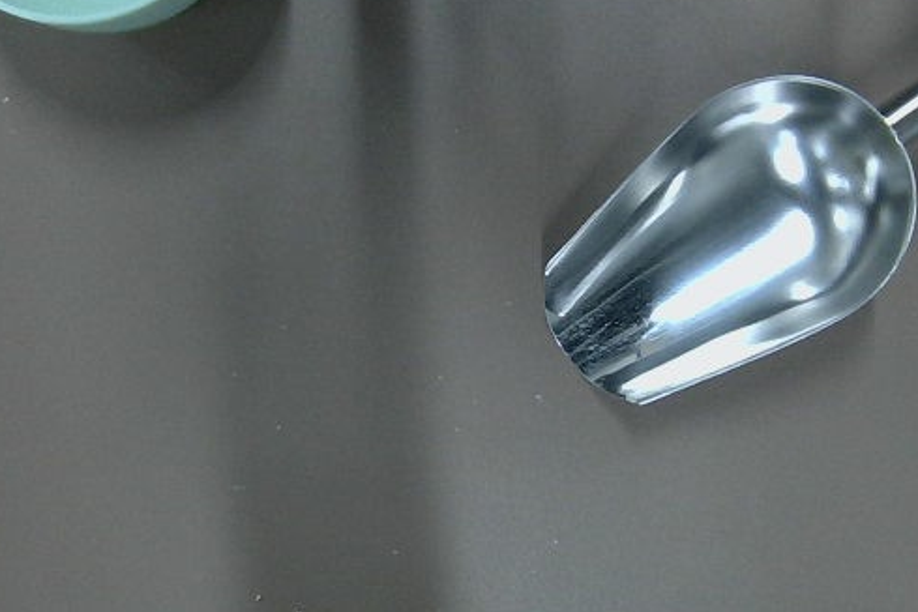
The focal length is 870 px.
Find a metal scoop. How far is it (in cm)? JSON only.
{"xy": [767, 221], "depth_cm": 34.9}
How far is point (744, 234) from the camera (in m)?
0.350
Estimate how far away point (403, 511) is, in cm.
38.0
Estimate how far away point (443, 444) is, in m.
0.378
